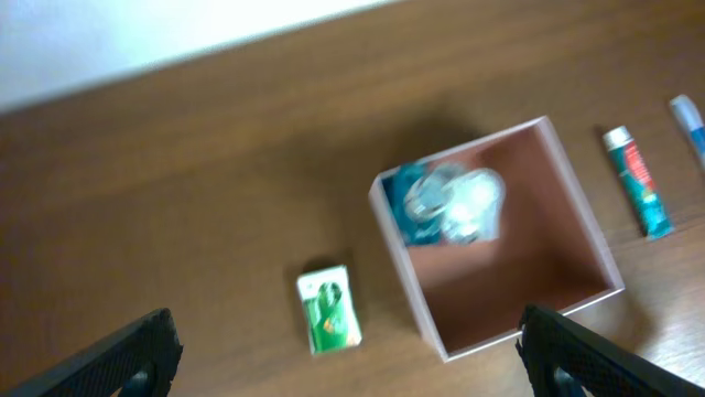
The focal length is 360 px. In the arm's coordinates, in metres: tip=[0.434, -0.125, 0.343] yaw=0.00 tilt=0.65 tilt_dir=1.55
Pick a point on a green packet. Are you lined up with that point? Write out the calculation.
Green packet: at (324, 287)
Going straight down, the gripper lands at: (347, 283)
Gap right in the image ≈ -0.026 m
Gap up in the image ≈ -0.004 m
Image right, in the arm's axes = (cos(yaw), sin(yaw)) = (cos(0.00), sin(0.00)) = (1.000, 0.000)
Image up, in the arm's axes = (-sin(yaw), cos(yaw)) = (0.000, 1.000)
Move = gap right × image right + gap up × image up = -0.026 × (1.000, 0.000) + (-0.004) × (0.000, 1.000) = (-0.026, -0.004) m
New position = tip + move = (0.434, -0.125) + (-0.026, -0.004) = (0.408, -0.129) m
Length of the move = √((-0.026)² + (-0.004)²) = 0.026 m
Lined up (within 0.02 m)? 0.026 ≥ 0.02, so no
